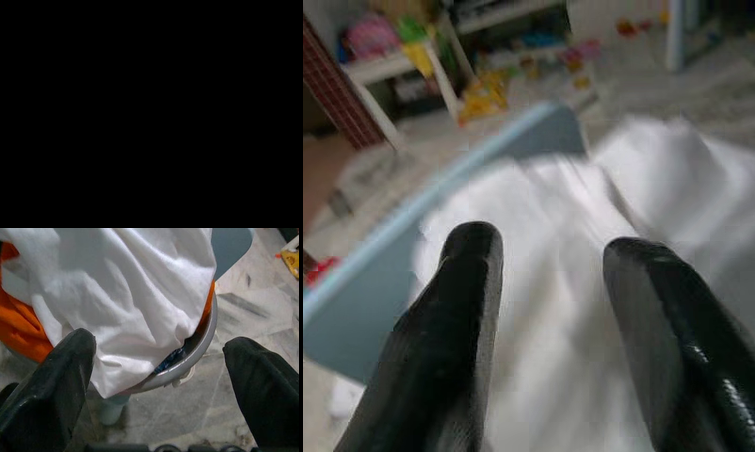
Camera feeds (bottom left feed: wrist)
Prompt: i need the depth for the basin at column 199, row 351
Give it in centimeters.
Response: 27.7cm.

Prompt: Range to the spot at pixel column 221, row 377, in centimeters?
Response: 97.4cm.

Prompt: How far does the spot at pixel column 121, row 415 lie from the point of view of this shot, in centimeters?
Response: 77.0cm.

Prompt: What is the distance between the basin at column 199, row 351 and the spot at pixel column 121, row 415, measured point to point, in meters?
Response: 0.586m.

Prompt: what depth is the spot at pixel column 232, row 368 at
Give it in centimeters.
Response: 9.8cm.

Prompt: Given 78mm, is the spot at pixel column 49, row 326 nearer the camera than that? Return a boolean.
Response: False

